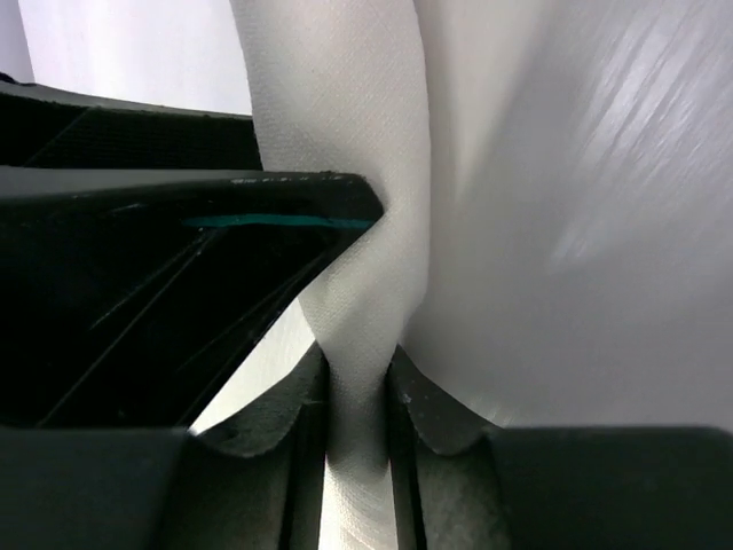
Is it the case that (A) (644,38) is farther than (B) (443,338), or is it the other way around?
(B) (443,338)

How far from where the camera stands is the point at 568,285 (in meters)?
0.101

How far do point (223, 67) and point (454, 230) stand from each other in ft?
0.427

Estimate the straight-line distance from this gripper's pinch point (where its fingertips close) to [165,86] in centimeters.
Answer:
18.3

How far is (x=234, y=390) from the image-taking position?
0.275 m

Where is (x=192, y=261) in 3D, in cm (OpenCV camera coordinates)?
(-3.5, -0.3, 9.2)

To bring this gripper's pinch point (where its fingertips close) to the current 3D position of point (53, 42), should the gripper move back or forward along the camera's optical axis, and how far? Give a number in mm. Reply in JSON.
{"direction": "forward", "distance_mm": 241}

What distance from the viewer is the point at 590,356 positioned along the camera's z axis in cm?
10.2

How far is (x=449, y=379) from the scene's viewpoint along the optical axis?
13.8cm

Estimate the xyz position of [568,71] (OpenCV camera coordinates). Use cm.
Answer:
(4.1, -4.1, 8.9)

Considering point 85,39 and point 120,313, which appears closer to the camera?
point 120,313

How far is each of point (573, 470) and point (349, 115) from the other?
0.089 metres

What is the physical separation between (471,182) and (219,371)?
77 millimetres

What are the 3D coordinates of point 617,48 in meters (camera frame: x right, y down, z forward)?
(0.047, -0.042, 0.081)

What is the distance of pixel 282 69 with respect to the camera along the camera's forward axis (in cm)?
10.3

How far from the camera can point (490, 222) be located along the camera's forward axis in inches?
4.41

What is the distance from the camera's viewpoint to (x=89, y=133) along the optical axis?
11.3 centimetres

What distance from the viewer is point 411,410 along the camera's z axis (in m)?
0.084

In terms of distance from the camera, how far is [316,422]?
4.32 inches

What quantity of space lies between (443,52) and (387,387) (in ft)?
0.282

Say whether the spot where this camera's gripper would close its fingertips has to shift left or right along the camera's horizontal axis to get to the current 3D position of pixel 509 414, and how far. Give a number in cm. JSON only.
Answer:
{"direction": "right", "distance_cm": 4.2}

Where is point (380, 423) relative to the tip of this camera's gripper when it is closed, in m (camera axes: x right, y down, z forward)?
(0.006, 0.020, -0.026)

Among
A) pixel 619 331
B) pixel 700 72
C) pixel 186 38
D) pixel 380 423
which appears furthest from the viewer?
pixel 186 38

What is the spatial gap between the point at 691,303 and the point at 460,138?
6.1 centimetres

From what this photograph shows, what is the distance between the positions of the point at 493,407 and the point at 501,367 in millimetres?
14

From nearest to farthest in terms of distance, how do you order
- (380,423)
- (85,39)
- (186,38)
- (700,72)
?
(700,72) < (380,423) < (186,38) < (85,39)
